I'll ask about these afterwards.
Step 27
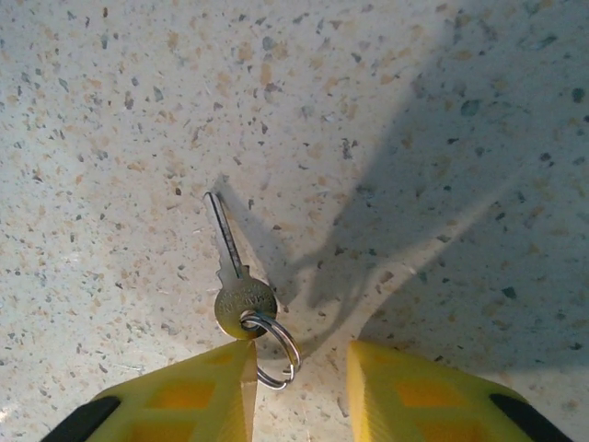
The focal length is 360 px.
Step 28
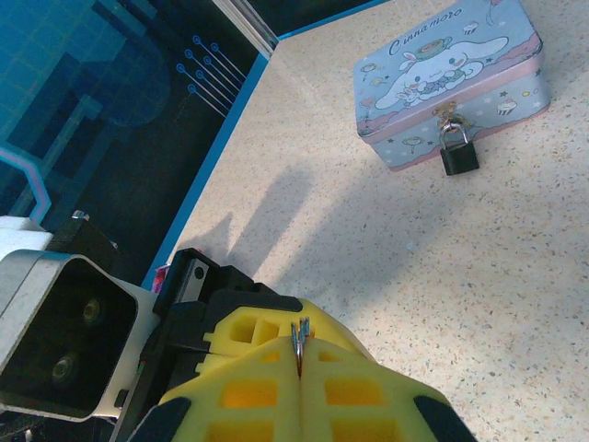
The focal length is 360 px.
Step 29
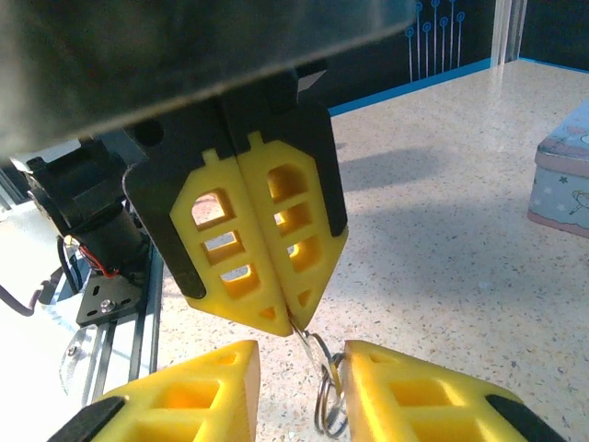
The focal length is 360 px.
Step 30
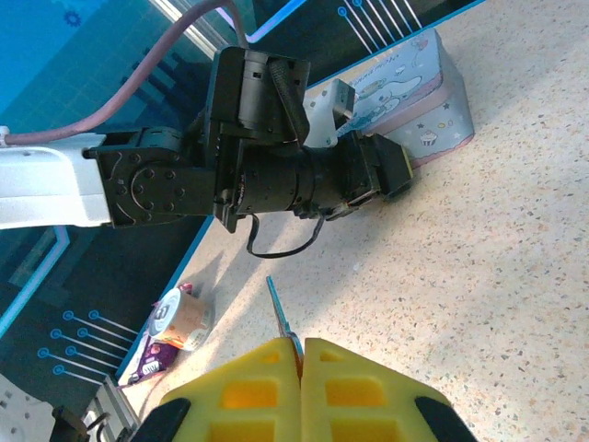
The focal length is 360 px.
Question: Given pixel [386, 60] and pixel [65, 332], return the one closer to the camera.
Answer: pixel [386, 60]

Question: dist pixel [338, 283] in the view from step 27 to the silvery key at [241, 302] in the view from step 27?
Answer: about 2.5 cm

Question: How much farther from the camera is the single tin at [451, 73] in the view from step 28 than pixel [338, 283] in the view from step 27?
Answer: 25.7 cm

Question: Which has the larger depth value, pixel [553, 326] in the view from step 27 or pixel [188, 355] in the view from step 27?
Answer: pixel [188, 355] in the view from step 27

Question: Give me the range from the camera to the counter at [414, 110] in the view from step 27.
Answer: about 7.5 cm

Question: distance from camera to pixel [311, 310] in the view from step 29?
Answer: about 11.5 cm

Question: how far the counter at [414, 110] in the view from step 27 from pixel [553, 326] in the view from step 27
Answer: about 5.5 cm

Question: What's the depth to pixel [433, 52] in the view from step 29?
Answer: about 74.0 cm

